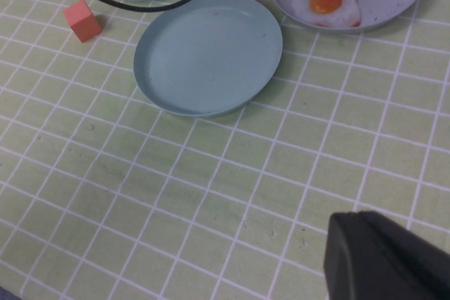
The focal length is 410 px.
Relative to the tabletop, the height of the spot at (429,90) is 0 centimeters.
